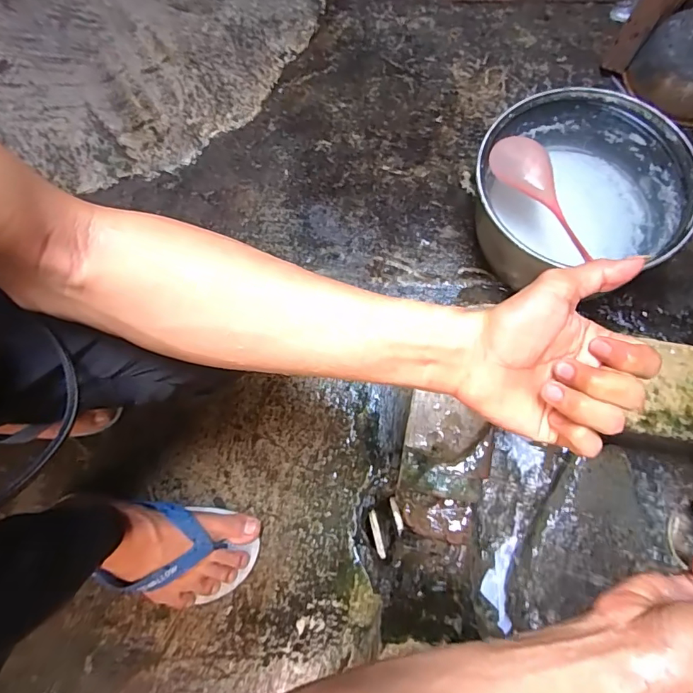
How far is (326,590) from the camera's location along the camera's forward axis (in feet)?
1.773

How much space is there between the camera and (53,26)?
811mm

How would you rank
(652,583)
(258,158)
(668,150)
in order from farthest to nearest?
(258,158) > (668,150) > (652,583)

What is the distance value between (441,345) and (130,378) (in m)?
0.222

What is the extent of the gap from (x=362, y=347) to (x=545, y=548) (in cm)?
43.3

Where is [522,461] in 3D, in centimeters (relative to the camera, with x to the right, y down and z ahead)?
(23.6, 15.0, 61.1)

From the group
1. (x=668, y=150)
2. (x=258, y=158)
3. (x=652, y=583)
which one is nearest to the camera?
(x=652, y=583)

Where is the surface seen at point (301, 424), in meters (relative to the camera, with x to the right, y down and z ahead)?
(-0.053, 0.094, 0.597)

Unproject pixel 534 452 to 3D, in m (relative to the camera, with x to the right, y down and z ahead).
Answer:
(0.253, 0.139, 0.610)

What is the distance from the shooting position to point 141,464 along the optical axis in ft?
2.026

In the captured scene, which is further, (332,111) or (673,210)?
(332,111)

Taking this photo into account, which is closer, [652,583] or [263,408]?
[652,583]

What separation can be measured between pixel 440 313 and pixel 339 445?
0.347m

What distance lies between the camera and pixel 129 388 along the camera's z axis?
349 mm

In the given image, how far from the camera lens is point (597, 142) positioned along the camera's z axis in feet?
1.740

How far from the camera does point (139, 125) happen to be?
0.745 m

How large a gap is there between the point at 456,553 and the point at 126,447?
427mm

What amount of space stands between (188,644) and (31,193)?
1.672 feet

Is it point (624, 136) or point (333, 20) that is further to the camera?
point (333, 20)

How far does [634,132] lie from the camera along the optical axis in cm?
49.3

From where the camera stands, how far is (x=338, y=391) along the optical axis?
60.1cm

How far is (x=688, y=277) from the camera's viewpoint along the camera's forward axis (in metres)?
0.560

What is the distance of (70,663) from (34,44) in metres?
0.945
